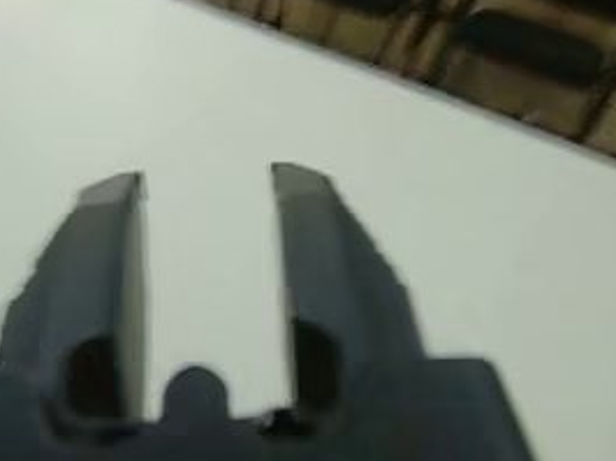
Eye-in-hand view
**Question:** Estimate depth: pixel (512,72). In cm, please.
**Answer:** Approximately 266.2 cm.

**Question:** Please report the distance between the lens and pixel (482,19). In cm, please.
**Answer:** Approximately 252.5 cm.

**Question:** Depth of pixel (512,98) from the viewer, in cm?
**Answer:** Depth: 268.7 cm.

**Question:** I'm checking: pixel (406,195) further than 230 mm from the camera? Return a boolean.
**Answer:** True

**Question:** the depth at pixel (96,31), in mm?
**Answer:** That's 536 mm.

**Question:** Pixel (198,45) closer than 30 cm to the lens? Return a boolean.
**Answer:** False

